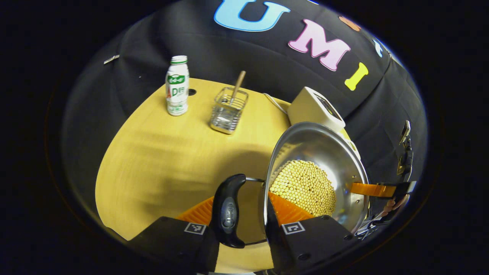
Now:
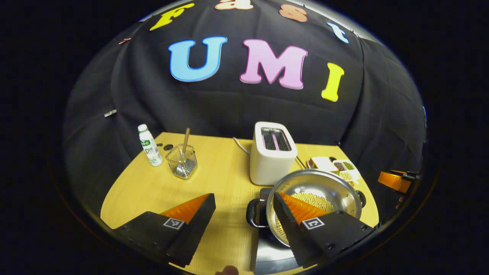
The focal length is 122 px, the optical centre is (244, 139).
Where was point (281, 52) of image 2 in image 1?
[331, 40]
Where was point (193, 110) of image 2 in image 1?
[224, 57]
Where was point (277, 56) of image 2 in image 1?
[327, 41]
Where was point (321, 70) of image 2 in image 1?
[353, 64]
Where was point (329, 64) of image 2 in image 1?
[360, 63]
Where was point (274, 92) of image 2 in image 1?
[311, 65]
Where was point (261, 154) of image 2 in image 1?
[328, 117]
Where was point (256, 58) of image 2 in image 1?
[309, 35]
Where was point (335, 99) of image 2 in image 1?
[352, 89]
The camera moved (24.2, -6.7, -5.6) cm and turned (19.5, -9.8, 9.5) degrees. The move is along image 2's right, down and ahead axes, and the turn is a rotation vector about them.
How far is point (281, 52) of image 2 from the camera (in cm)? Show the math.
Match in image 1: (331, 40)
Lens distortion: too large to triangulate
Depth by eye: about 48.2 cm
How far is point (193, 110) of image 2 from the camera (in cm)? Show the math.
Match in image 1: (224, 57)
Lens distortion: too large to triangulate
Depth by eye: about 67.1 cm
